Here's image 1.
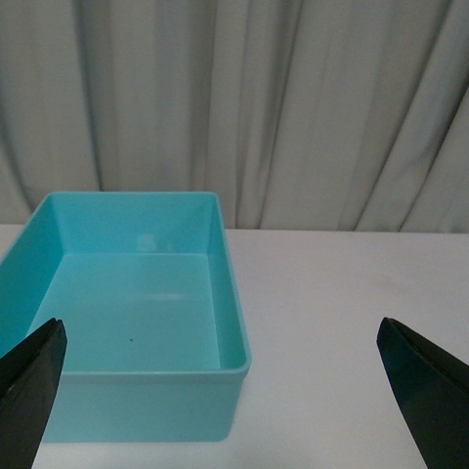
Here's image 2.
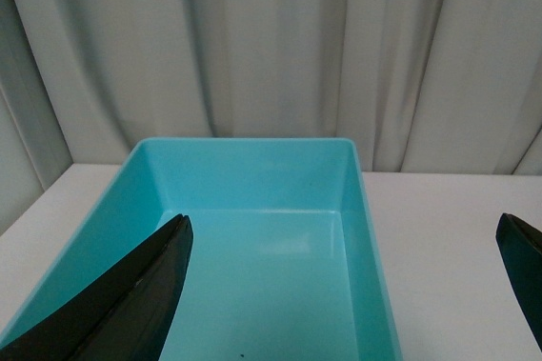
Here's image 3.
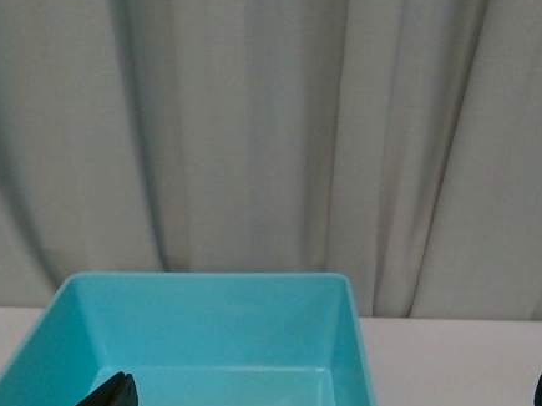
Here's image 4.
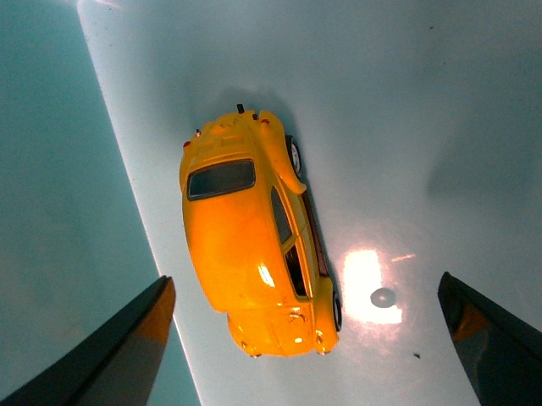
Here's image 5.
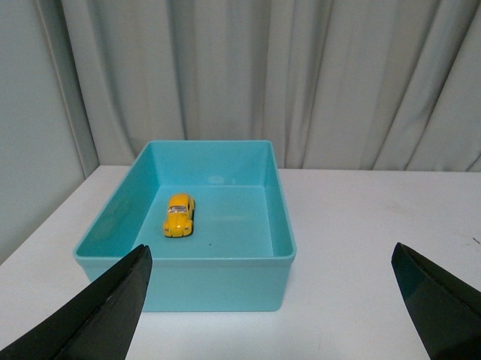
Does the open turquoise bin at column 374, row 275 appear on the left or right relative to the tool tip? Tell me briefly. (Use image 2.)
Easy: right.
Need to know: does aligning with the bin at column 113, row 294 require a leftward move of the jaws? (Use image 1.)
yes
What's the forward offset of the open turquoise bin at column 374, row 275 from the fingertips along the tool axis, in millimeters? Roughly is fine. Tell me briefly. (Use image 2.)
103 mm in the pointing direction.
